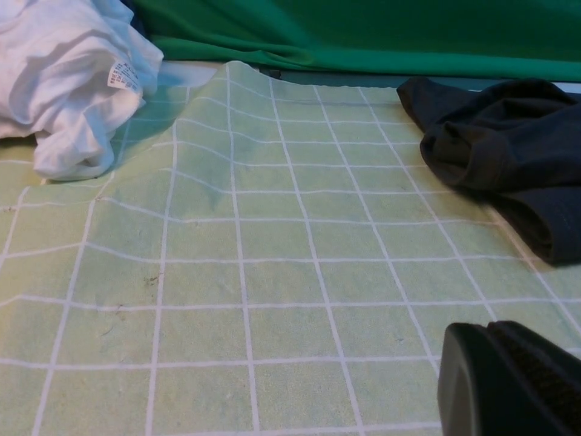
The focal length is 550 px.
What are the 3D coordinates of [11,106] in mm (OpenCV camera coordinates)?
(-194, -77, 378)

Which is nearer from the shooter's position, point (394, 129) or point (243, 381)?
point (243, 381)

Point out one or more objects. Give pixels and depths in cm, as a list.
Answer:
- shirt (546, 158): 38.2 cm

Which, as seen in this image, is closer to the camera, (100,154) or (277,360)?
(277,360)

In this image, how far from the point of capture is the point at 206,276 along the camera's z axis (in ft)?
1.029

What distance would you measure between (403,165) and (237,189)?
14.1 centimetres

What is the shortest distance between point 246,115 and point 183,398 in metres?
0.288

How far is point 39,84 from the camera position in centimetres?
38.3

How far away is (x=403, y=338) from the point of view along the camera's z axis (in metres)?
0.291

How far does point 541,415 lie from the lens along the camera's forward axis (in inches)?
3.33

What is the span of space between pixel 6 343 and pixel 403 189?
283 mm

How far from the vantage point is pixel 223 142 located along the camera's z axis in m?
0.430

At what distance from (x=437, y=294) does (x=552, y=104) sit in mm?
267

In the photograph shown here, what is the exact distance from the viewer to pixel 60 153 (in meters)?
0.364

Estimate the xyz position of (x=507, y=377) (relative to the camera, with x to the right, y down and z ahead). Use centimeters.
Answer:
(3.7, 2.7, 9.4)

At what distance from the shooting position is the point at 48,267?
29.5 centimetres

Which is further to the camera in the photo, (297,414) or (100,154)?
(100,154)

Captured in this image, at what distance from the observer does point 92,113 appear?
15.39 inches
